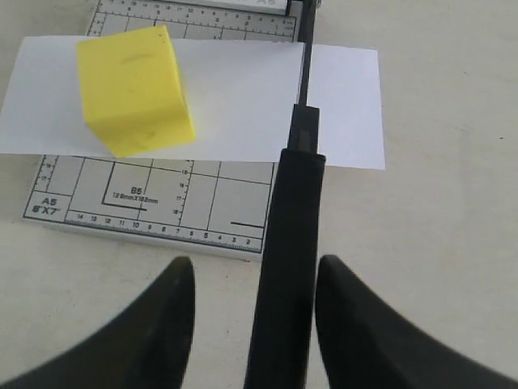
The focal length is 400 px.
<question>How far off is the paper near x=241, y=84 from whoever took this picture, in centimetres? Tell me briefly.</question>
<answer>From the viewpoint of this photo, the paper near x=241, y=84 is 32.4 centimetres away.</answer>
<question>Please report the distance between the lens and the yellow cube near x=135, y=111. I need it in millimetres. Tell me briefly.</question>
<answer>The estimated depth of the yellow cube near x=135, y=111 from the camera is 249 millimetres.</answer>
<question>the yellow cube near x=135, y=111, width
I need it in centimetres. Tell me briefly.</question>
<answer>In reality, the yellow cube near x=135, y=111 is 6.2 centimetres wide.</answer>
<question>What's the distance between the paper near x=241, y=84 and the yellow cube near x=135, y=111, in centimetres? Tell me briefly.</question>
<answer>The distance from the paper near x=241, y=84 to the yellow cube near x=135, y=111 is 10.3 centimetres.</answer>
